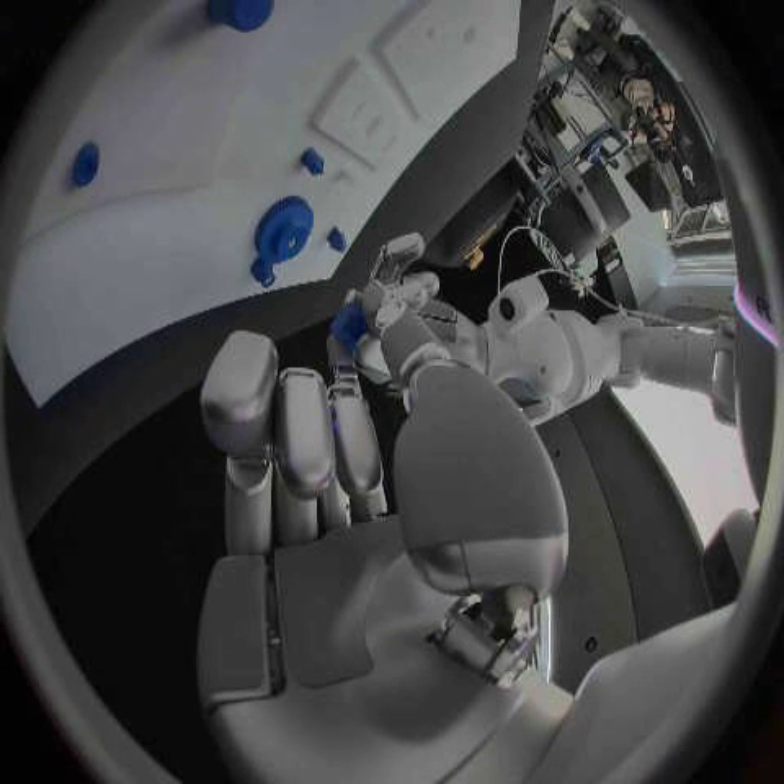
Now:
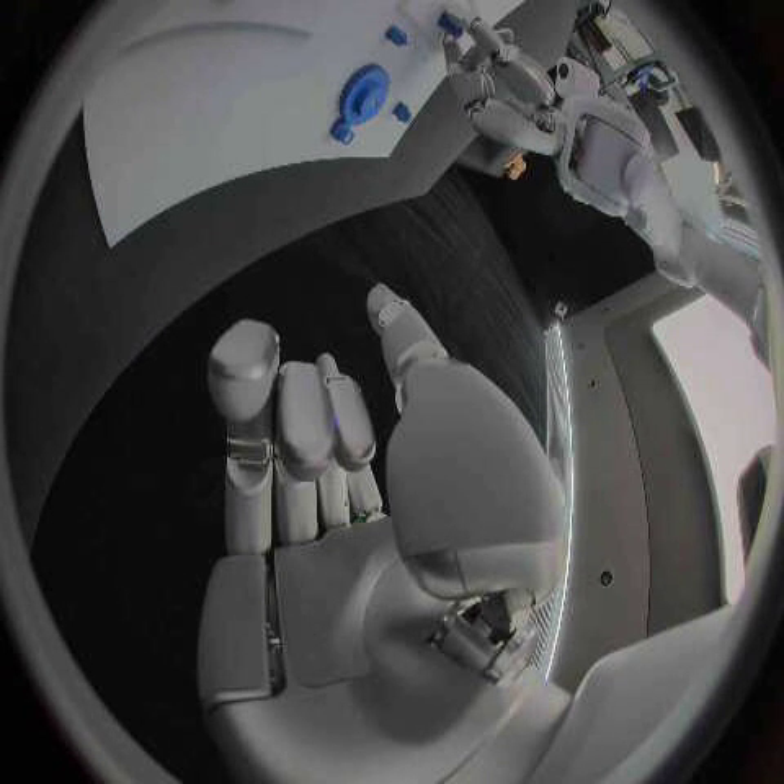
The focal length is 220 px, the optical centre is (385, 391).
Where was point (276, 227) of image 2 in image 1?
[208, 359]
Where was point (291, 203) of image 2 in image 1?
[221, 337]
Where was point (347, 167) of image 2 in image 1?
[282, 294]
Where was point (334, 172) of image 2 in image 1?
[266, 302]
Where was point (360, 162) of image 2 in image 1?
[297, 287]
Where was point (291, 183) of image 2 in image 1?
[217, 322]
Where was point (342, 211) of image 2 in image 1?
[284, 331]
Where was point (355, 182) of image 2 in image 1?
[295, 304]
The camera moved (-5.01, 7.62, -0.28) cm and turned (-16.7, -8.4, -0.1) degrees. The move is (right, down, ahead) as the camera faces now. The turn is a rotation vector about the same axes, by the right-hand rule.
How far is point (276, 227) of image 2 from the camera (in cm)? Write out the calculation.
Match in image 1: (208, 359)
Lens distortion: too large to triangulate
Depth ≈ 25.3 cm
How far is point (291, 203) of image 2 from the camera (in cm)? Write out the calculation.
Match in image 1: (221, 337)
Lens distortion: too large to triangulate
Depth ≈ 23.6 cm
